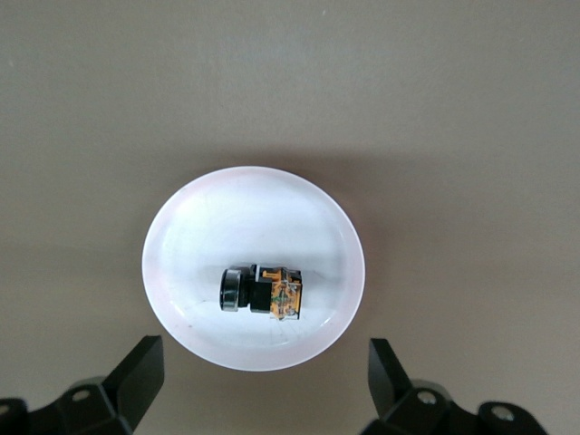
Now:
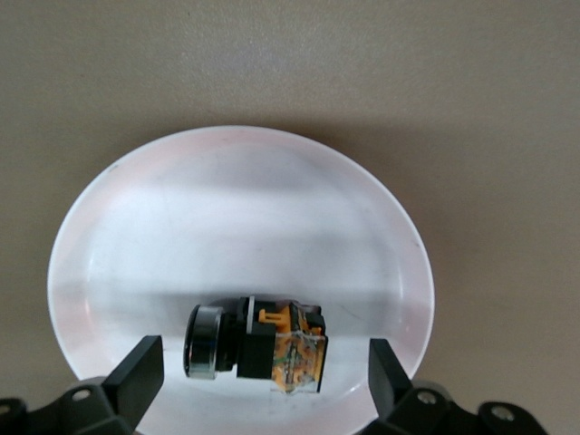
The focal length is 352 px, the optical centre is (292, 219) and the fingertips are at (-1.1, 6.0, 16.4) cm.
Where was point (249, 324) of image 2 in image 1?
[257, 277]
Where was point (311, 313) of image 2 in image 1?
[294, 273]
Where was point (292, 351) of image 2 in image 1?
[281, 292]
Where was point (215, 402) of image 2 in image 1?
[237, 327]
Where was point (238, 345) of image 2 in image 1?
[251, 290]
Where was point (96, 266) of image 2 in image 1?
[166, 247]
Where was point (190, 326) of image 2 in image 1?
[223, 280]
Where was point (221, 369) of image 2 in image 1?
[241, 305]
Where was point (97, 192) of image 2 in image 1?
[170, 205]
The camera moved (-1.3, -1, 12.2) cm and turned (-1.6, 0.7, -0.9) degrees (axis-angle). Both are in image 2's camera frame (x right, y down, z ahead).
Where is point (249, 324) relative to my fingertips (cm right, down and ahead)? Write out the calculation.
In image 1: (257, 277)
Lens distortion: small
Corrected for the turn = (257, 277) rotated by (1.6, -0.7, 0.9) degrees = (252, 266)
Parallax in y = 266 - 324 = -58 px
Pixels from centre = 266 - 219 = 47 px
Depth = (focal length · move down - pixels from centre · move ahead) / parallax = (352 · (-1) - 47 · 12.2) / (-58) = (-352 - 573.4) / (-58) = -925.4 / (-58) = 16.0 cm
Right of the camera = (x - centre x) · depth / focal length = (249 - 292) · 16.0 / 352 = -2.0 cm
Down from the camera = (y - centre y) · depth / focal length = (324 - 219) · 16.0 / 352 = 4.8 cm
From the fingertips = (right, down, depth) - fingertips = (-2.0, 4.8, 16.0) - (-1.1, 6.0, 16.4) = (-0.9, -1.2, -0.4) cm
Between the fingers? maybe
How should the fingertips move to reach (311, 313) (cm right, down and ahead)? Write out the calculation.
In image 1: (294, 273)
Lens distortion: small
Corrected for the turn = (294, 273) rotated by (1.6, -0.7, 0.9) degrees = (289, 263)
Parallax in y = 263 - 313 = -50 px
Pixels from centre = 263 - 219 = 44 px
Depth = (focal length · move down - pixels from centre · move ahead) / parallax = (352 · (-1) - 44 · 12.2) / (-50) = (-352 - 536.8) / (-50) = -888.8 / (-50) = 17.8 cm
Right of the camera = (x - centre x) · depth / focal length = (311 - 292) · 17.8 / 352 = 1.0 cm
Down from the camera = (y - centre y) · depth / focal length = (313 - 219) · 17.8 / 352 = 4.8 cm
From the fingertips = (right, down, depth) - fingertips = (1.0, 4.8, 17.8) - (-1.1, 6.0, 16.4) = (2.1, -1.2, 1.4) cm
Between the fingers? no
